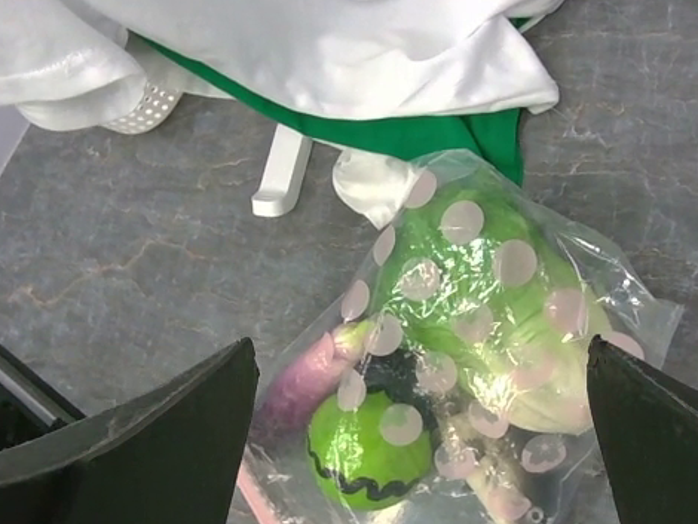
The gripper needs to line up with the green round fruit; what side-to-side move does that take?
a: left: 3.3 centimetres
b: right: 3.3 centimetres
a: left: 3.3 centimetres
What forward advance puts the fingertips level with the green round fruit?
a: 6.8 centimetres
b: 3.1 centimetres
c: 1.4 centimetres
a: 6.8 centimetres
